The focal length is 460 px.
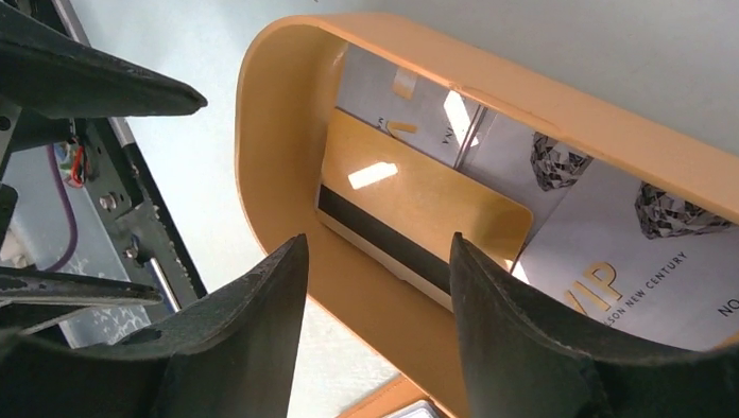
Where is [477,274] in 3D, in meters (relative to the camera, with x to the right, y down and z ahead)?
(0.025, 0.015, 0.107)

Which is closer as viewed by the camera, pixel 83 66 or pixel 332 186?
pixel 83 66

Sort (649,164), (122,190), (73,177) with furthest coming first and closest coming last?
(73,177), (122,190), (649,164)

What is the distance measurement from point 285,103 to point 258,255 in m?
0.128

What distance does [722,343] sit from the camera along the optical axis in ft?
0.396

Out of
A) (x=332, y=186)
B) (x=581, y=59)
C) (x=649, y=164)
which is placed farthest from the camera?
(x=332, y=186)

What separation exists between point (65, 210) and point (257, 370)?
1.686ft

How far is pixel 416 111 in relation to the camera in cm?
15.0

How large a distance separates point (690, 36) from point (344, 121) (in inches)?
4.32

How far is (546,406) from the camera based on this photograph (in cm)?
6.1

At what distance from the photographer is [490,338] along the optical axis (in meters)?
0.091

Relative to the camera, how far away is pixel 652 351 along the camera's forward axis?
62 mm

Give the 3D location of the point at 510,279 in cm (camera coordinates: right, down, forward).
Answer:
(3.2, 1.6, 10.4)

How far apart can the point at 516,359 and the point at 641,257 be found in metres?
0.071

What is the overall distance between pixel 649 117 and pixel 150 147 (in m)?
0.306

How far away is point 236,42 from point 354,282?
129 mm

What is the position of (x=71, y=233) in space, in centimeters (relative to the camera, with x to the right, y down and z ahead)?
(-31.9, 2.6, 49.7)

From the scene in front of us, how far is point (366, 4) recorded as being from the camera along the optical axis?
16.3 centimetres

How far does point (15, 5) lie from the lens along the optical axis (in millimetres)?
350

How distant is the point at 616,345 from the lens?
6.6 centimetres

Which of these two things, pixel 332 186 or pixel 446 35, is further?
pixel 332 186

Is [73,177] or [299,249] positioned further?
[73,177]

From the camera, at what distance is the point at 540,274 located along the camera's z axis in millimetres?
144
